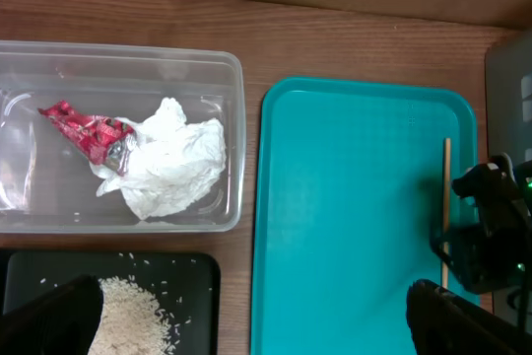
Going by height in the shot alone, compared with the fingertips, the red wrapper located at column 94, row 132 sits higher.
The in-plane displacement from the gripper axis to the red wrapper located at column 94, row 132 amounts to 18cm to the left and 4cm down.
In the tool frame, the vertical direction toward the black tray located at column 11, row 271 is down.
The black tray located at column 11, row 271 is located 42cm from the end effector's fingertips.
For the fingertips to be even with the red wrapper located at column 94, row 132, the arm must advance 28cm.
